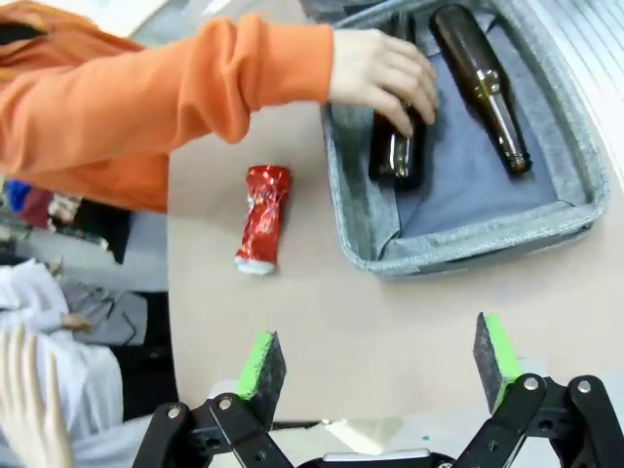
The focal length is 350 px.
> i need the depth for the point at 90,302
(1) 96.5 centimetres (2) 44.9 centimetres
(1)
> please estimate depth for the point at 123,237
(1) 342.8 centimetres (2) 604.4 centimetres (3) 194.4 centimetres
(3)
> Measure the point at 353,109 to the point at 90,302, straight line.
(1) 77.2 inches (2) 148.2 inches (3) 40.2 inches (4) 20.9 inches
(3)
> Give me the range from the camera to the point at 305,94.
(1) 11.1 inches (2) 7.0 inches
(1)
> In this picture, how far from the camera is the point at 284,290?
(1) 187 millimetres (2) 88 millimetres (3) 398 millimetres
(3)
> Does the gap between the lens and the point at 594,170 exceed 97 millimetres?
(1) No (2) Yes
(2)
